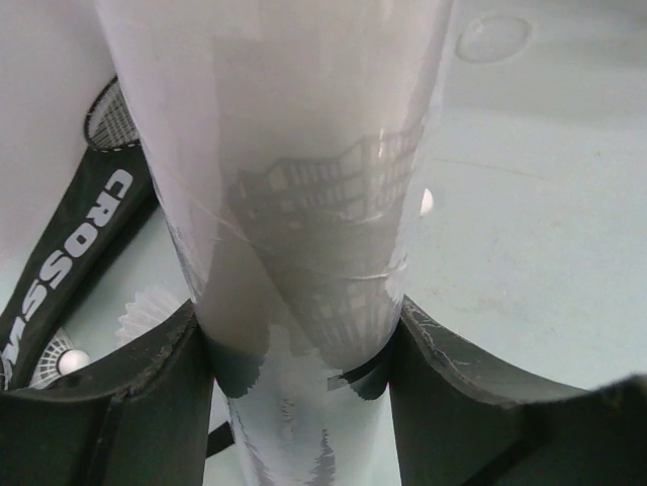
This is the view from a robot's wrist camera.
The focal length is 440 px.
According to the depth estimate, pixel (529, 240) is 31.2 cm from the camera.
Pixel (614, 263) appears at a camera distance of 28.2 cm.
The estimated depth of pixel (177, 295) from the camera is 41.9 cm.
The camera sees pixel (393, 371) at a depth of 12.3 cm.
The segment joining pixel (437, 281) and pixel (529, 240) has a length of 7.1 cm.
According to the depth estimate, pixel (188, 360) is 9.2 cm from the camera.
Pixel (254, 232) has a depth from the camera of 7.6 cm.
